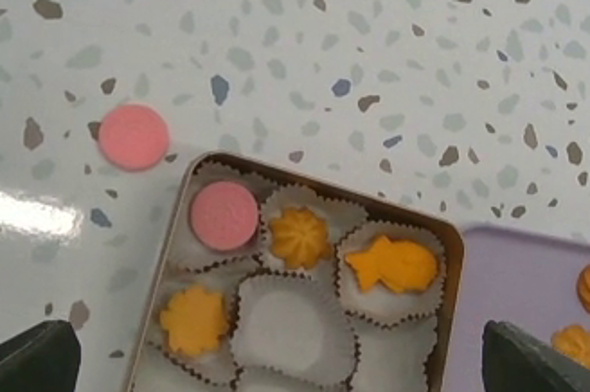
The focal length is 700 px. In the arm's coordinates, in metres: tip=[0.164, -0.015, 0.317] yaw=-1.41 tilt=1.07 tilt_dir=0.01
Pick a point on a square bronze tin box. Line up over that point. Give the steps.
Square bronze tin box: at (139, 373)
Spot straight below the gripper: (169, 353)
Gap right in the picture ≈ -0.017 m
Gap up in the picture ≈ -0.011 m
Picture right, in the arm's axes = (cos(yaw), sin(yaw)) = (cos(-1.41), sin(-1.41)) = (0.160, -0.987)
Picture up, in the arm's axes = (-sin(yaw), cos(yaw)) = (0.987, 0.160)
Move = gap right × picture right + gap up × picture up = -0.017 × (0.160, -0.987) + (-0.011) × (0.987, 0.160) = (-0.014, 0.015) m
New position = tip + move = (0.164, -0.015) + (-0.014, 0.015) = (0.150, 0.000) m
Distance to move = √((-0.014)² + 0.015²) = 0.021 m
Lined up before the move (within 0.02 m)? 0.021 ≥ 0.02, so no
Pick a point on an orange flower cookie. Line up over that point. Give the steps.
Orange flower cookie: at (195, 317)
Spot straight below the gripper: (169, 353)
Gap right in the picture ≈ 0.015 m
Gap up in the picture ≈ 0.023 m
Picture right, in the arm's axes = (cos(yaw), sin(yaw)) = (cos(-1.41), sin(-1.41)) = (0.160, -0.987)
Picture up, in the arm's axes = (-sin(yaw), cos(yaw)) = (0.987, 0.160)
Move = gap right × picture right + gap up × picture up = 0.015 × (0.160, -0.987) + 0.023 × (0.987, 0.160) = (0.025, -0.011) m
New position = tip + move = (0.164, -0.015) + (0.025, -0.011) = (0.189, -0.026) m
Distance to move = √(0.025² + (-0.011)²) = 0.027 m
Lined up before the move (within 0.02 m)? 0.027 ≥ 0.02, so no
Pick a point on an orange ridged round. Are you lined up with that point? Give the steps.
Orange ridged round: at (299, 236)
Spot straight below the gripper: (169, 353)
Gap right in the picture ≈ 0.080 m
Gap up in the picture ≈ 0.076 m
Picture right, in the arm's axes = (cos(yaw), sin(yaw)) = (cos(-1.41), sin(-1.41)) = (0.160, -0.987)
Picture up, in the arm's axes = (-sin(yaw), cos(yaw)) = (0.987, 0.160)
Move = gap right × picture right + gap up × picture up = 0.080 × (0.160, -0.987) + 0.076 × (0.987, 0.160) = (0.088, -0.067) m
New position = tip + move = (0.164, -0.015) + (0.088, -0.067) = (0.252, -0.082) m
Distance to move = √(0.088² + (-0.067)²) = 0.111 m
Lined up (within 0.02 m)? 0.111 ≥ 0.02, so no
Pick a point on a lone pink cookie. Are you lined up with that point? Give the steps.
Lone pink cookie: at (135, 135)
Spot straight below the gripper: (169, 353)
Gap right in the picture ≈ -0.027 m
Gap up in the picture ≈ 0.140 m
Picture right, in the arm's axes = (cos(yaw), sin(yaw)) = (cos(-1.41), sin(-1.41)) = (0.160, -0.987)
Picture up, in the arm's axes = (-sin(yaw), cos(yaw)) = (0.987, 0.160)
Move = gap right × picture right + gap up × picture up = -0.027 × (0.160, -0.987) + 0.140 × (0.987, 0.160) = (0.134, 0.049) m
New position = tip + move = (0.164, -0.015) + (0.134, 0.049) = (0.298, 0.034) m
Distance to move = √(0.134² + 0.049²) = 0.143 m
Lined up (within 0.02 m)? 0.143 ≥ 0.02, so no
